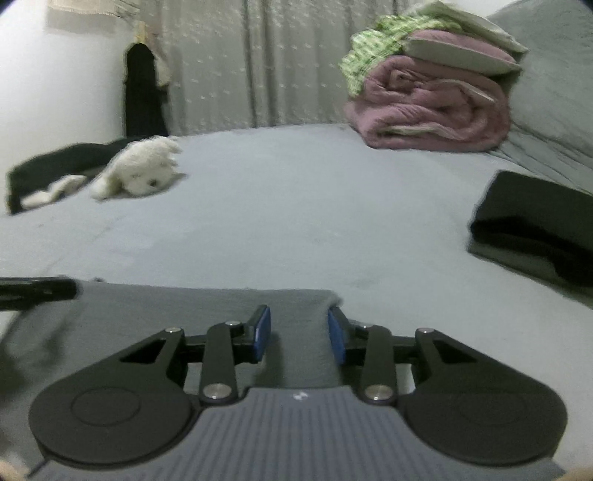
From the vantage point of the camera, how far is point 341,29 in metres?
1.707

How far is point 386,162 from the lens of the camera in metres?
0.585

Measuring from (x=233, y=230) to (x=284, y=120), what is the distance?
2.082 meters

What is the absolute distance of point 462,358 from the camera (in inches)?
2.62

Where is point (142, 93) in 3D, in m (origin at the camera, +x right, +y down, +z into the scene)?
(-1.363, -1.329, 1.859)

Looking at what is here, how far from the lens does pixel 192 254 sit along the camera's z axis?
0.292m

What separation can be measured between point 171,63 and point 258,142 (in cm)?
192.8

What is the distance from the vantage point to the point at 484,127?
2.154 ft

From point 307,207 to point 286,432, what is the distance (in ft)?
1.146

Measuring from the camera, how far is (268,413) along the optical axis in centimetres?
5.0

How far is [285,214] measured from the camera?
14.44 inches

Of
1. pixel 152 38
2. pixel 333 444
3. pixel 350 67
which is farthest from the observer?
pixel 152 38

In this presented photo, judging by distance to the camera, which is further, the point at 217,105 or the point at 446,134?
the point at 217,105

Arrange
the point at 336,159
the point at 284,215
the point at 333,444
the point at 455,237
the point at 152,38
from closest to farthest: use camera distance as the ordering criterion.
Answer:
the point at 333,444, the point at 455,237, the point at 284,215, the point at 336,159, the point at 152,38

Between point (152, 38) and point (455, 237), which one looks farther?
point (152, 38)

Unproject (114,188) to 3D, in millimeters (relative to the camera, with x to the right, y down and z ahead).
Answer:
(-425, -132, 527)

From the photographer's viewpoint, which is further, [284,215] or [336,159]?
[336,159]

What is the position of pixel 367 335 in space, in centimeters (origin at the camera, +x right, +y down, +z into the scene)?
(2.5, 3.2, 9.2)

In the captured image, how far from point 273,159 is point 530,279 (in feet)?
1.963

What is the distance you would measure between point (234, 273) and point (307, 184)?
0.870 feet

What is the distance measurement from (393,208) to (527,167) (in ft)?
1.764

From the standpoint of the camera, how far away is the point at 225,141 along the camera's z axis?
1011 mm

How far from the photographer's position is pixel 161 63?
186.8 centimetres
